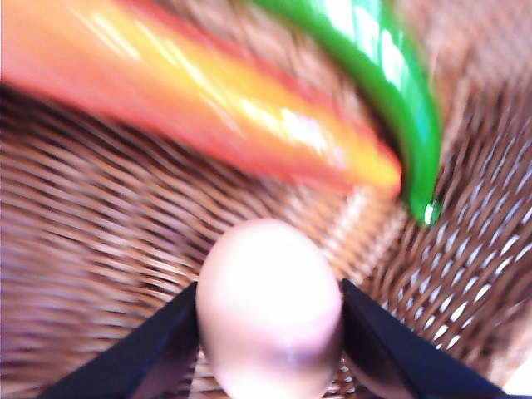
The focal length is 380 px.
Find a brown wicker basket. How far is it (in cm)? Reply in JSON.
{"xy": [115, 212], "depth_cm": 15.6}
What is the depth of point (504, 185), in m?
0.142
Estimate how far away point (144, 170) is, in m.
0.150
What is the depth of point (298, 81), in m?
0.133
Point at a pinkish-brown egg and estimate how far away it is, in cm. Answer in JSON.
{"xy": [268, 302], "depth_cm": 7.8}
